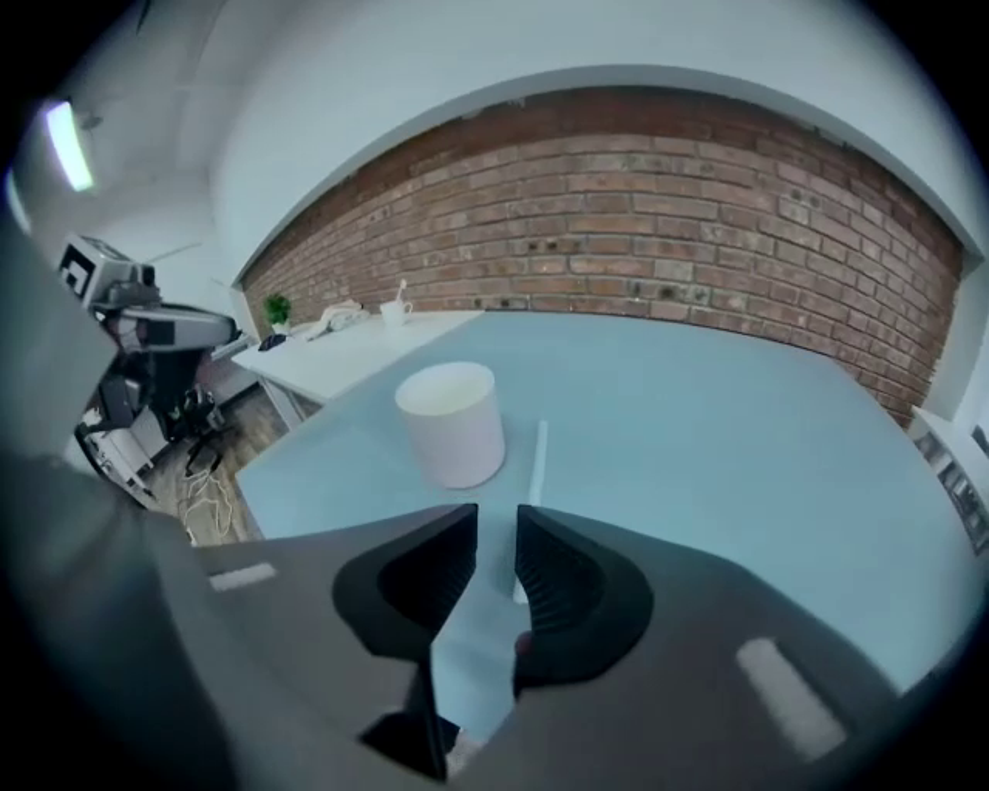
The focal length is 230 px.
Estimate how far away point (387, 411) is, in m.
0.304
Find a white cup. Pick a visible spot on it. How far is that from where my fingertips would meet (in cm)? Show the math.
Where the fingertips would meet: at (483, 504), depth: about 10.7 cm
White cup: at (452, 422), depth: about 16.1 cm
Ahead = object depth - fingertip depth = 16.1 - 10.7 = 5.4 cm
Right of the fingertips: about -2.5 cm
Down from the fingertips: about -3.3 cm
Straight-line distance = sqrt(ahead^2 + right^2 + down^2) = sqrt(5.4^2 + (-2.5)^2 + (-3.3)^2) = 6.8 cm
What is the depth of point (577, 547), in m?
0.066
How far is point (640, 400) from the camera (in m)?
0.275
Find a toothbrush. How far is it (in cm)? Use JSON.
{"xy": [536, 481], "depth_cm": 19.3}
